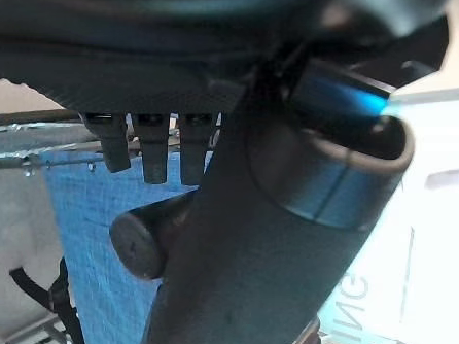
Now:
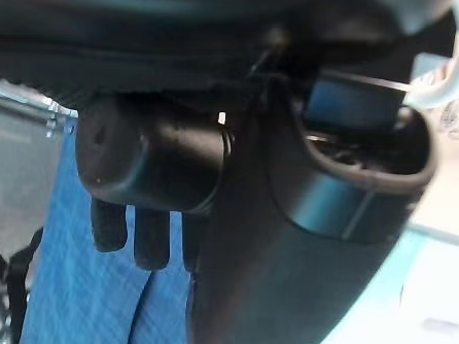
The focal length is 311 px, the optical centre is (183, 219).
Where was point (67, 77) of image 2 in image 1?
on the gripper
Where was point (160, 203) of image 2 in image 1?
on the gripper
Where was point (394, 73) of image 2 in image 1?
on the gripper
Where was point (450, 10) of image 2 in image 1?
on the gripper
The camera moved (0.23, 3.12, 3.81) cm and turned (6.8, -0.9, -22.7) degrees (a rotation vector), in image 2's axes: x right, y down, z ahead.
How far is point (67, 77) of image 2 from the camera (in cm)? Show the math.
Match in image 1: it moves with the camera, so can't triangulate
Estimated depth ≈ 5.4 cm
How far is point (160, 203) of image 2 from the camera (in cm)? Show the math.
Match in image 1: it moves with the camera, so can't triangulate
Estimated depth ≈ 7.2 cm
